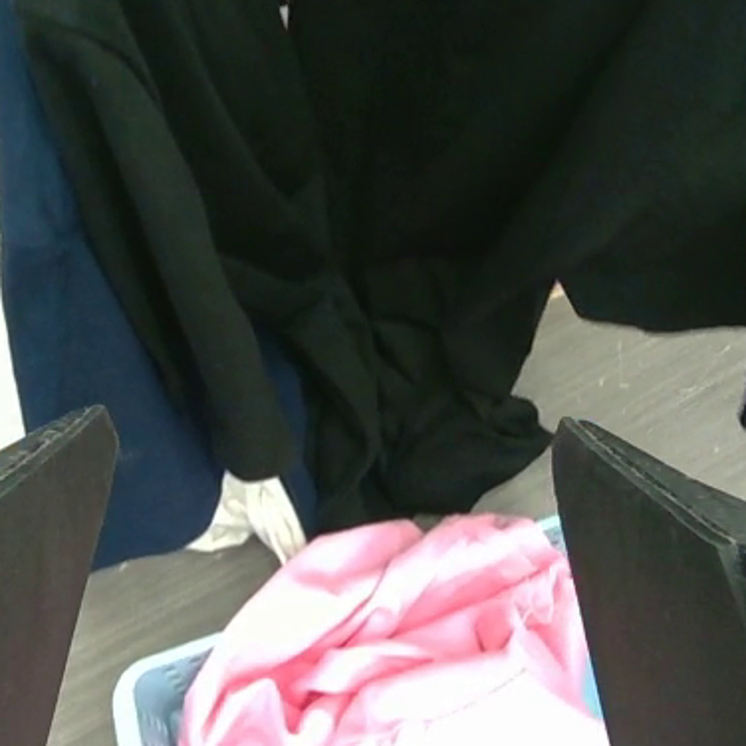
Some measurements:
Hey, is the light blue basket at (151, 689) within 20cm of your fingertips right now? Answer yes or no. No
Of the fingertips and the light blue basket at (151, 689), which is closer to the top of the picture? The fingertips
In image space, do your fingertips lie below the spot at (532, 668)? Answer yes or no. No
